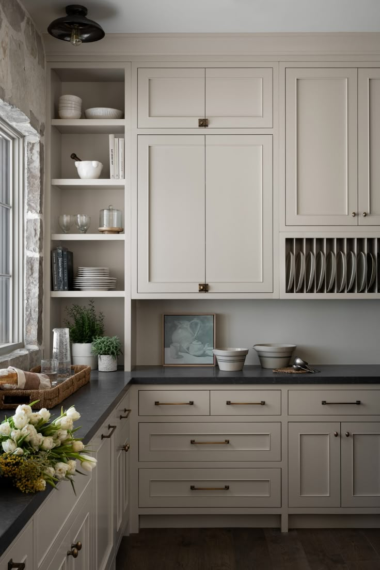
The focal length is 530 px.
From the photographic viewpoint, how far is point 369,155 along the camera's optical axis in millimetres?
3057

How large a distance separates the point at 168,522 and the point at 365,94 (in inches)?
105

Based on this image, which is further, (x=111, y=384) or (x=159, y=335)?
(x=159, y=335)

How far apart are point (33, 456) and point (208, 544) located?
1820mm

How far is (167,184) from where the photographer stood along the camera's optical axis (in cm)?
306

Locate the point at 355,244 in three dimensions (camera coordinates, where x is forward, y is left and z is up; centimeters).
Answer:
(310, -97, 24)

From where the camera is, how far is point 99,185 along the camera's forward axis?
3.11m

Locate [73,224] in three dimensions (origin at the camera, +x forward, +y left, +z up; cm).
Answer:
(327, 72, 37)

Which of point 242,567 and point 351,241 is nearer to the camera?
point 242,567

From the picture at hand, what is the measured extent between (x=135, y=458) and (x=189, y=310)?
990 mm

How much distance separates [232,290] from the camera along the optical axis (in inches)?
121

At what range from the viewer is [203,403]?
289 cm

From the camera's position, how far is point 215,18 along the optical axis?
111 inches

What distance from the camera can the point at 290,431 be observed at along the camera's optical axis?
114 inches

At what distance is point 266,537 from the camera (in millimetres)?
2826

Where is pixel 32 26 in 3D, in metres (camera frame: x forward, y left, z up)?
(2.81, 0.84, 1.37)

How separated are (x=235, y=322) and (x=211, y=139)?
45.2 inches

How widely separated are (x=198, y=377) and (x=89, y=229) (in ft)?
3.96

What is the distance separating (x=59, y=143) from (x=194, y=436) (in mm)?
1953

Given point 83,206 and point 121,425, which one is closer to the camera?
point 121,425

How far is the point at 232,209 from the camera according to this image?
3.07m
